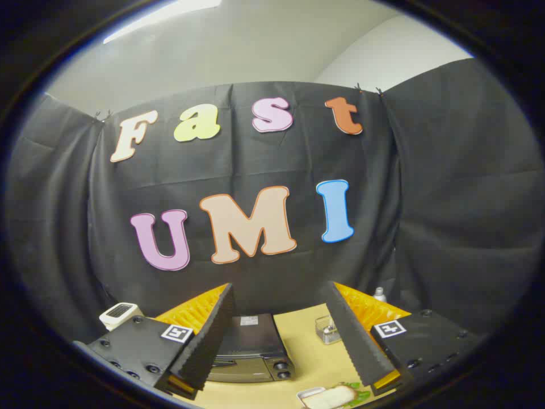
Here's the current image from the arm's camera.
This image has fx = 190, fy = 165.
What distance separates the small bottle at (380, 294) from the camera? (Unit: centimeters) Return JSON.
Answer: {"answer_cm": 47.6}
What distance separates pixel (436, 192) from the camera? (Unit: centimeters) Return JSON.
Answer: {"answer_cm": 64.1}
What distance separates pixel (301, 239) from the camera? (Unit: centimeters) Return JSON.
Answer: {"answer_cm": 77.5}
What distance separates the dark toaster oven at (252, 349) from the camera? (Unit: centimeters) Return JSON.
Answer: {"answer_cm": 29.2}
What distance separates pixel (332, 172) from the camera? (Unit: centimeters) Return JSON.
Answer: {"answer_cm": 83.8}
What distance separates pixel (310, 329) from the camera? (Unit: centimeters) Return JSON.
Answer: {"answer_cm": 55.9}
